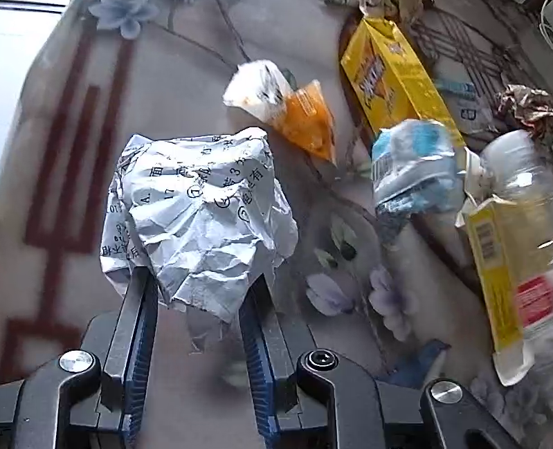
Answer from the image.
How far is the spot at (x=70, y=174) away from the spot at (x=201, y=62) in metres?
I'd say 0.14 m.

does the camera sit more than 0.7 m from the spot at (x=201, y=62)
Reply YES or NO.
NO.

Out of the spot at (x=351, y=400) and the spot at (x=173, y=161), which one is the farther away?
It's the spot at (x=173, y=161).

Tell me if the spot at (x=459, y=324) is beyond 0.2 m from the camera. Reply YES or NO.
YES.

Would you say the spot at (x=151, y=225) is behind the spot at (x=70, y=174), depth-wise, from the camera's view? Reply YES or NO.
NO.

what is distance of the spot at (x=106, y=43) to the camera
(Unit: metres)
Maybe 0.28 m.

